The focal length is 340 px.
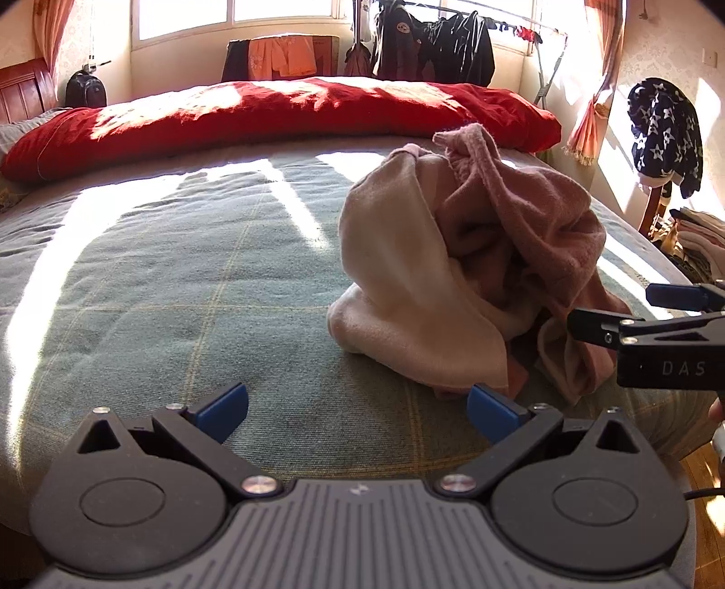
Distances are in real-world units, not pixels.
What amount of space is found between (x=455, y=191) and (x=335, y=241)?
0.570 feet

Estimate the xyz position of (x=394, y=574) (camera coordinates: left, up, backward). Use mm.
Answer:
(-6, -40, -38)

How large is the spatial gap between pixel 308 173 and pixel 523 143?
72.0cm

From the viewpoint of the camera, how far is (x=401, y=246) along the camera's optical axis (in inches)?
8.84

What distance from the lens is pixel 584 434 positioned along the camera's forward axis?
2.91 inches

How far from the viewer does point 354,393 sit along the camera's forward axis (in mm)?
224

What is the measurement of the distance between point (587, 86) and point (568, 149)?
1.548ft

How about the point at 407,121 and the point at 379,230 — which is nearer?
the point at 379,230

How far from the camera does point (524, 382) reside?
20.5 centimetres

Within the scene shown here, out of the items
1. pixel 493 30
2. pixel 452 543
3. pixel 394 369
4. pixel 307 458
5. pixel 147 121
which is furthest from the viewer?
pixel 493 30

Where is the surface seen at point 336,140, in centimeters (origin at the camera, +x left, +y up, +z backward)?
(5.1, 39.7, -74.7)

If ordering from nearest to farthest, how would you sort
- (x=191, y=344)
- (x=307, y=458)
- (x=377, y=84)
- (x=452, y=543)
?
(x=452, y=543) → (x=307, y=458) → (x=191, y=344) → (x=377, y=84)

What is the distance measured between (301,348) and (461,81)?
1.930 meters

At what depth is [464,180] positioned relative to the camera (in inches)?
8.76

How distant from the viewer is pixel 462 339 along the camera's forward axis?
202 millimetres

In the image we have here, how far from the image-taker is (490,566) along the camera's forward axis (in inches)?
1.47

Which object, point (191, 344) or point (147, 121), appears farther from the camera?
point (147, 121)

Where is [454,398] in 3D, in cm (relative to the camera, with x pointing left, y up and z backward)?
(-6.8, -6.5, -22.2)

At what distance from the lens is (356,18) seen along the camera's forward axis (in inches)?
58.31

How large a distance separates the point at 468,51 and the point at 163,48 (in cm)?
208.0

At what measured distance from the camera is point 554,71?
1630mm

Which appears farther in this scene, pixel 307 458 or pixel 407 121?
pixel 407 121

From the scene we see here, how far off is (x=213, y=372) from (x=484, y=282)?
20.5 cm
